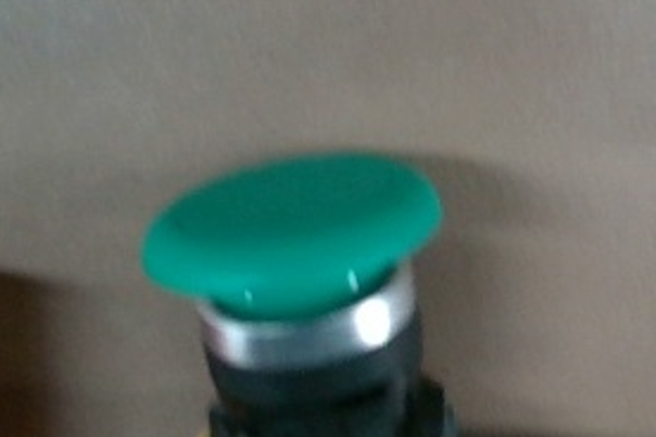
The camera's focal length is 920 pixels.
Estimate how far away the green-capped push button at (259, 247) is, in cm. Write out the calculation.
Actual span ≈ 3.7 cm
Edges: (151, 275), (439, 203)
Apparent span = √((439 - 151)² + (275 - 203)²) = 297 px
Depth = focal length · actual span / apparent span = 920 · 3.7 / 297 = 11.5 cm
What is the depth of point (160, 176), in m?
0.138
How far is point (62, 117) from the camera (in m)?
0.136
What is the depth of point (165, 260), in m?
0.112
